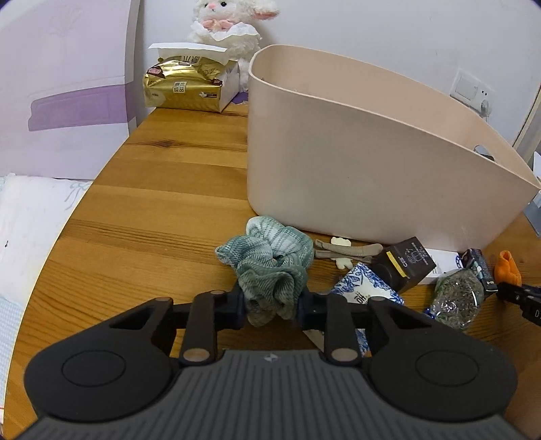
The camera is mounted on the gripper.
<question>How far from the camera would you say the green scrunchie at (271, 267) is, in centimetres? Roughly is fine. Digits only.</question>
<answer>14</answer>
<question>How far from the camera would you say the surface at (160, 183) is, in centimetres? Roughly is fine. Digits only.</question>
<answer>23</answer>
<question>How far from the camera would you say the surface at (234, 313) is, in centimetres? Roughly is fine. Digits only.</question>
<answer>10</answer>
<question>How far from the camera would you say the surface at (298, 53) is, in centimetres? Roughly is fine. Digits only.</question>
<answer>26</answer>
